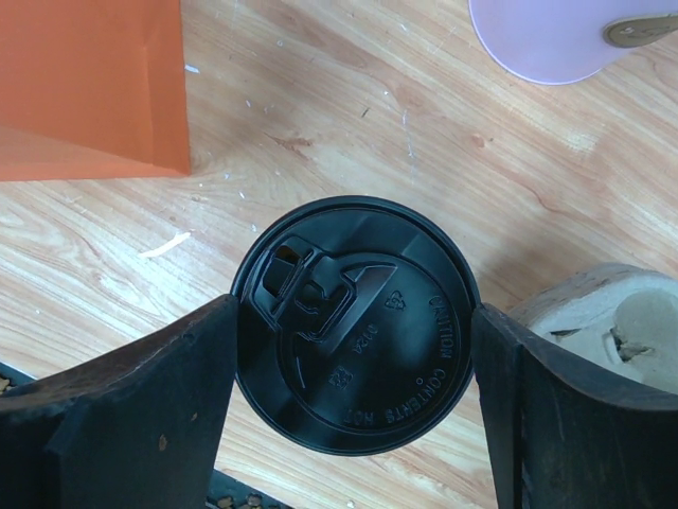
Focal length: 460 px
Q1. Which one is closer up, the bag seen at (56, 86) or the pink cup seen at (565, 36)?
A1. bag

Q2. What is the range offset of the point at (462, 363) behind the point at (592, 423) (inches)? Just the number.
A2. 3.1

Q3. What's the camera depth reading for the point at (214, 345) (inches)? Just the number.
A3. 4.9

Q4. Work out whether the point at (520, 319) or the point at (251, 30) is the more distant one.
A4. point at (251, 30)

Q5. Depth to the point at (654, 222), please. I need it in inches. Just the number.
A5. 10.9

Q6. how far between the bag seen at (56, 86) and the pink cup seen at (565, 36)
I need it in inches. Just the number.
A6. 8.5

